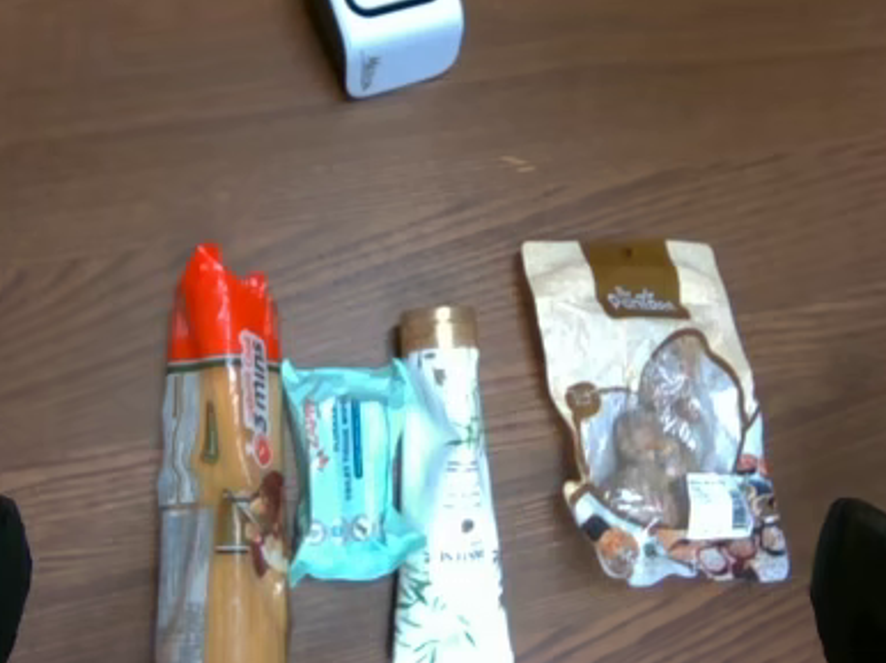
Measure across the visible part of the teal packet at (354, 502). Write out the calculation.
True size ~ 12.3 cm
Edge pixels: (350, 368), (357, 579)
Size in pixels = sqrt((357 - 350)**2 + (579 - 368)**2) = 211 px
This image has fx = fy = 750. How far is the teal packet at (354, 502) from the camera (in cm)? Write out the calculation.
Distance = focal length * true size / size in pixels = 750 * 12.3 / 211 = 43.7 cm
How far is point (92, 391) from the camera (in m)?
0.449
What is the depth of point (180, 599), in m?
0.379
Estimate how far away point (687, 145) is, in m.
0.583
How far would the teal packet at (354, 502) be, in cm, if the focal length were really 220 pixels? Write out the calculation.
Distance = focal length * true size / size in pixels = 220 * 12.3 / 211 = 12.8 cm
